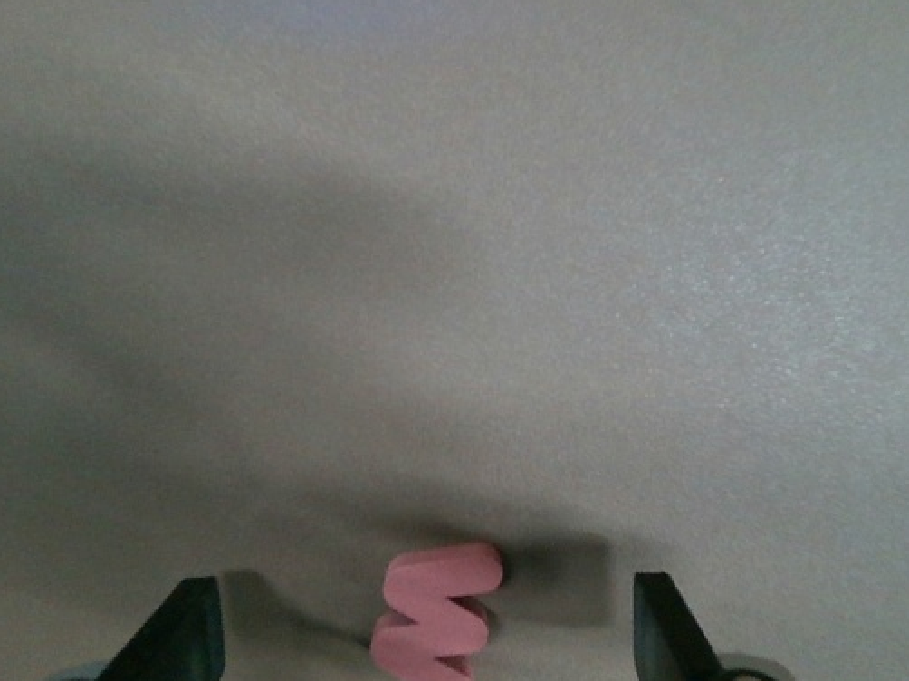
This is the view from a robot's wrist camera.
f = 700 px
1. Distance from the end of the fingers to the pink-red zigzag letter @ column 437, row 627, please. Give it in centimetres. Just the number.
1.4
